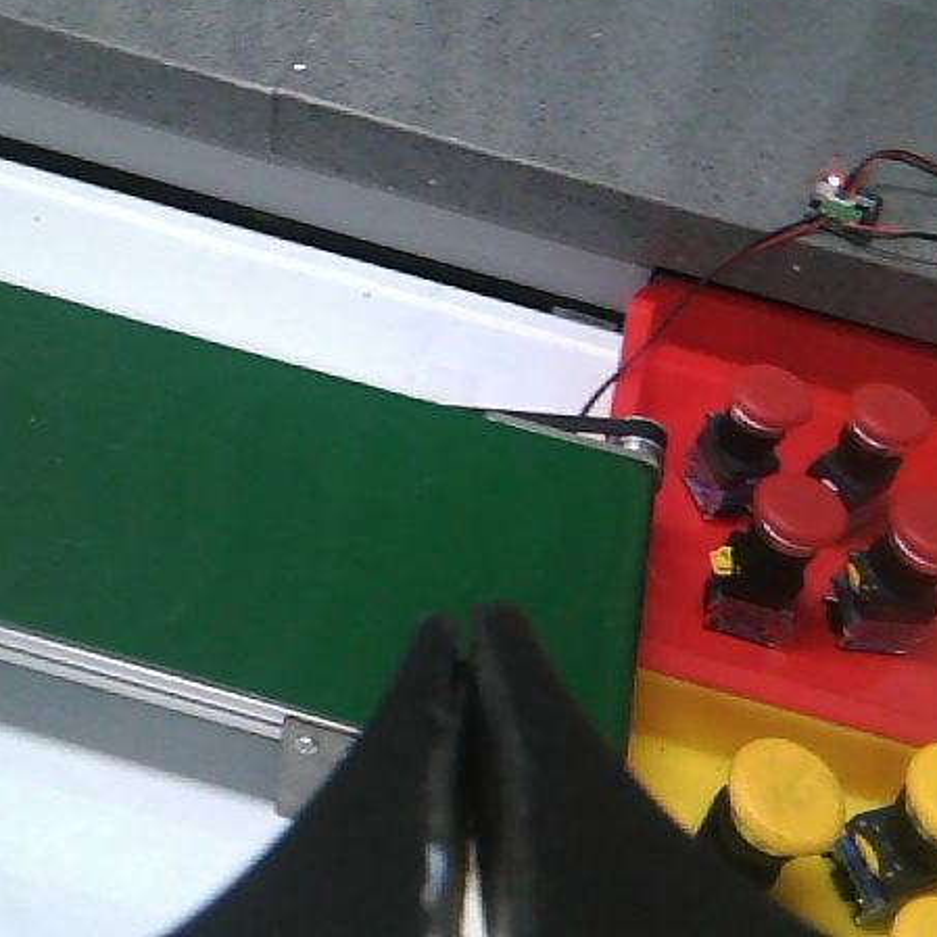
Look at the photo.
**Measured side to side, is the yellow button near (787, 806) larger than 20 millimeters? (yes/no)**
Yes

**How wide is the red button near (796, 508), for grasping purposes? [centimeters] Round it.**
3 centimeters

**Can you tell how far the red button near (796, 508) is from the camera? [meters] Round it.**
0.42 meters

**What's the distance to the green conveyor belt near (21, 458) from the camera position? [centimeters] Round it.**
38 centimeters

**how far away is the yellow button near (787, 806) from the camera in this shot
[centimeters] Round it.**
33 centimeters

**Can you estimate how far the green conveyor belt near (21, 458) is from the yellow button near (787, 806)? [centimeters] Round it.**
29 centimeters

